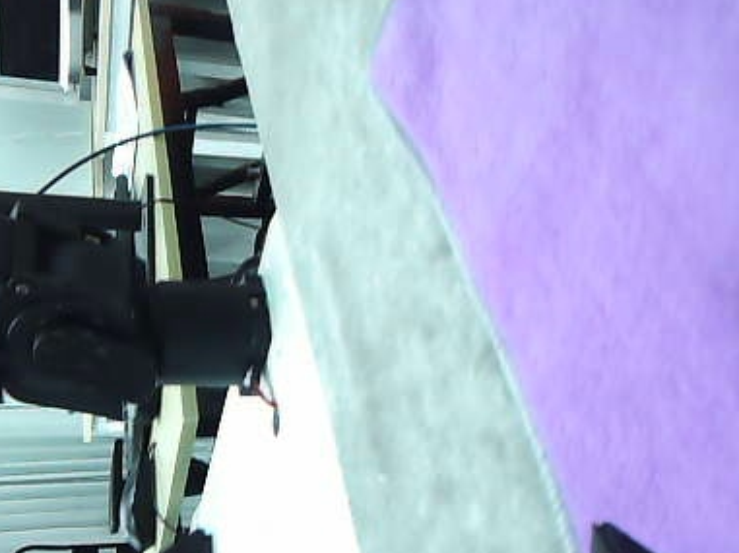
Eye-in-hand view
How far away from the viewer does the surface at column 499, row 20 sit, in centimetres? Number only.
22.5

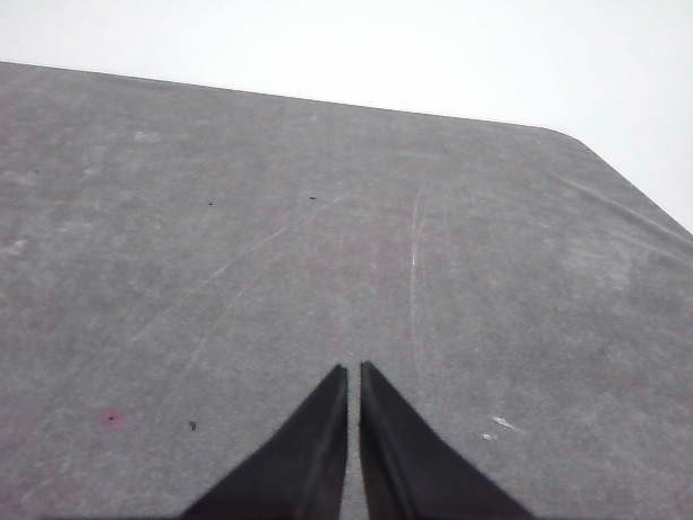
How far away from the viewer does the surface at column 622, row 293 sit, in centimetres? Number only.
38.7

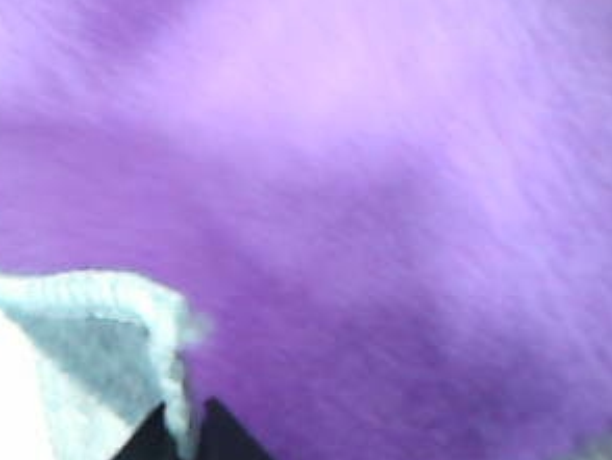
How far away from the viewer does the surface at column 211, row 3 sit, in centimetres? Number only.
17.0

